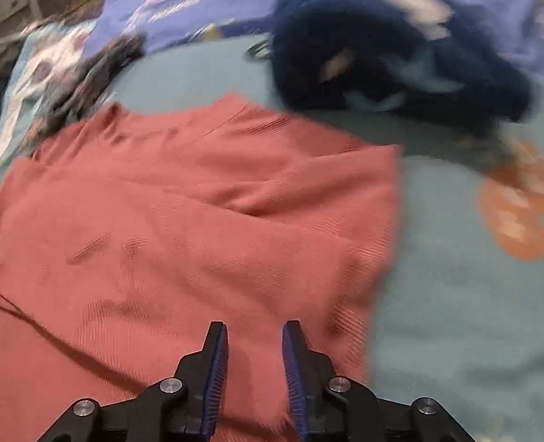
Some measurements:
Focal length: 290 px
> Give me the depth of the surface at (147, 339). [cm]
10.4
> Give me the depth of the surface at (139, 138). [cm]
18.9
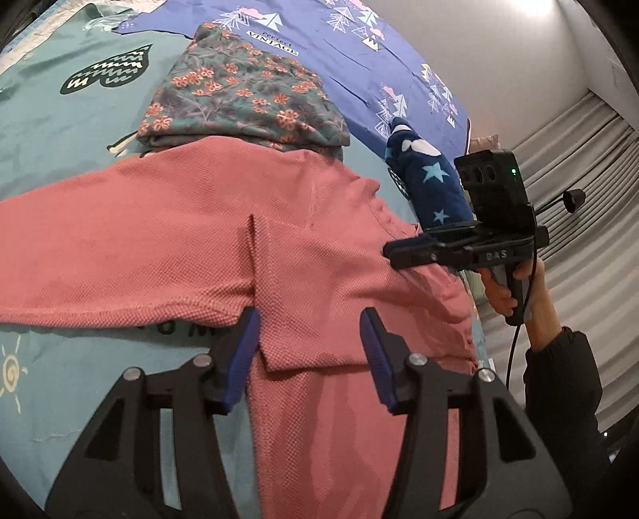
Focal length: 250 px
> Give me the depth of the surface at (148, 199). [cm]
13.6
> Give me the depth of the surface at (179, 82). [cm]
17.6
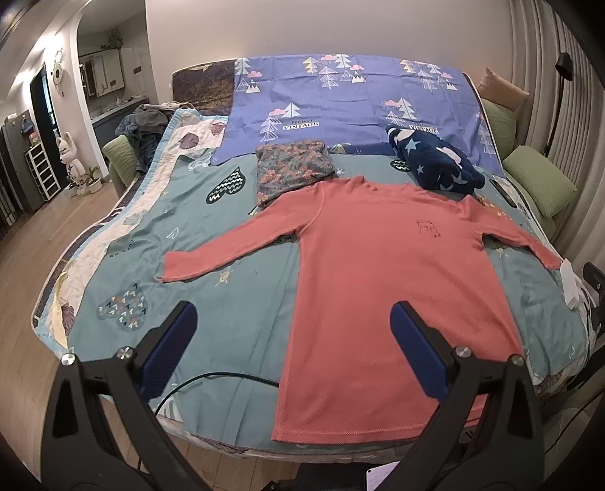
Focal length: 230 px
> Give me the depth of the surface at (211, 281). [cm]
43.4
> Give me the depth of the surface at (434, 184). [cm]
50.4
